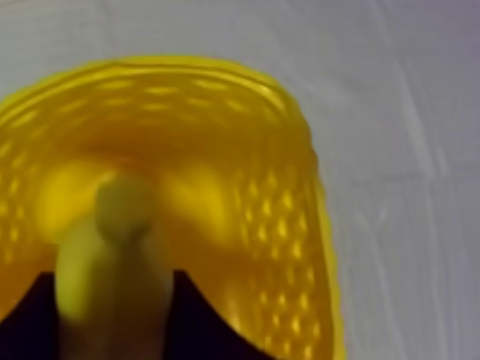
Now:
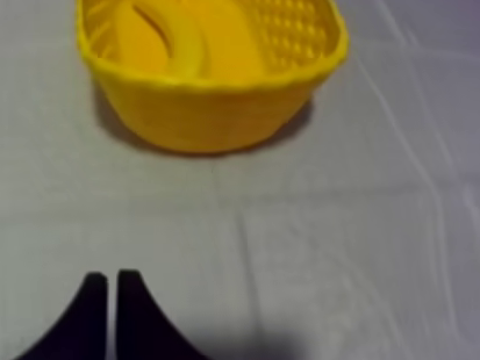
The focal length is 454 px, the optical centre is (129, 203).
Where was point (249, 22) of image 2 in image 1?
[226, 201]
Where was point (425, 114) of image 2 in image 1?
[437, 292]
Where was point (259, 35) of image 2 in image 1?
[239, 231]
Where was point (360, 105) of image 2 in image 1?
[359, 305]
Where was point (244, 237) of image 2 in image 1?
out of view
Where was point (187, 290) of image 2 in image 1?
out of view
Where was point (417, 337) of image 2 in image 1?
out of view
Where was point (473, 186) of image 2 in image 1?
out of view
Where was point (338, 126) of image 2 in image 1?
hidden
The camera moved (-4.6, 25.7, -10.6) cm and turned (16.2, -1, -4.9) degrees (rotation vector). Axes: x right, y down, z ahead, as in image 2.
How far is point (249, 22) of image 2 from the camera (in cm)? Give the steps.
In image 1: (226, 201)
Lens distortion: too large to triangulate
Depth ~ 39.0 cm
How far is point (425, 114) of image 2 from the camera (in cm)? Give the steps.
In image 1: (437, 292)
Lens distortion: too large to triangulate
Depth ~ 36.3 cm
